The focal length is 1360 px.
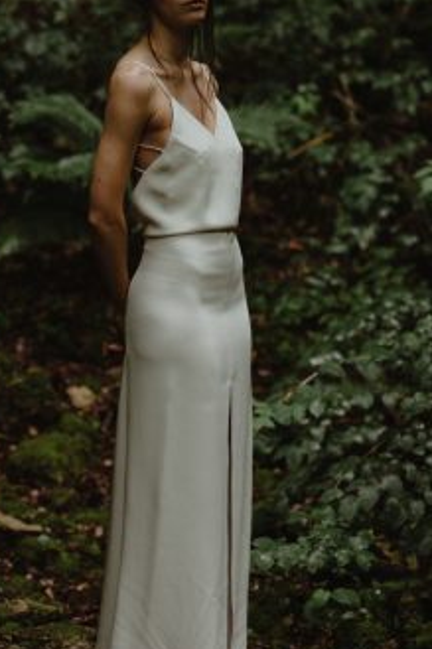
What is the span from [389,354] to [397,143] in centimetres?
303

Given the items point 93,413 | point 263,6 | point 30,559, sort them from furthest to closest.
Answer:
point 263,6 → point 93,413 → point 30,559

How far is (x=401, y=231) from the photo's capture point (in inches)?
320

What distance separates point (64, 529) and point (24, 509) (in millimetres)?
221

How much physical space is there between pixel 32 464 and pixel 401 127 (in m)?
3.65

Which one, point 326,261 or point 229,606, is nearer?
point 229,606

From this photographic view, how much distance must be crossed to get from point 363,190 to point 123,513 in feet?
13.7

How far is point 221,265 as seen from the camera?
4095 mm

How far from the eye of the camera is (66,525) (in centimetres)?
626

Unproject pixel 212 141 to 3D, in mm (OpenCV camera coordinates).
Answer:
(-12, -549, 4059)

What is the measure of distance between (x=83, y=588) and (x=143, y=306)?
6.86 feet

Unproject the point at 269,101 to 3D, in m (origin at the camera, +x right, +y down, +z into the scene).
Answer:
(0.32, -1.35, 8.20)

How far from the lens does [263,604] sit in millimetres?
5401

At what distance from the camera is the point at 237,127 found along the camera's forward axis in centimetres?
752

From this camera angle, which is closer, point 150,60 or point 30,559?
point 150,60

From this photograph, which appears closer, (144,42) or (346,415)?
(144,42)

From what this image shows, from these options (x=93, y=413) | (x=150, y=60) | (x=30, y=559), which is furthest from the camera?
(x=93, y=413)

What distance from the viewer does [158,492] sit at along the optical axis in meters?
4.04

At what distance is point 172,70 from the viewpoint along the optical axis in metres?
4.07

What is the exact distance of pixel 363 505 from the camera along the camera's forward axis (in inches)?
205

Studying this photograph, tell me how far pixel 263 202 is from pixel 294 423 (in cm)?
291

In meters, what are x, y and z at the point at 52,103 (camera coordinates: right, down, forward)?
(-0.91, -1.23, 7.51)

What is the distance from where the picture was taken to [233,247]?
416cm
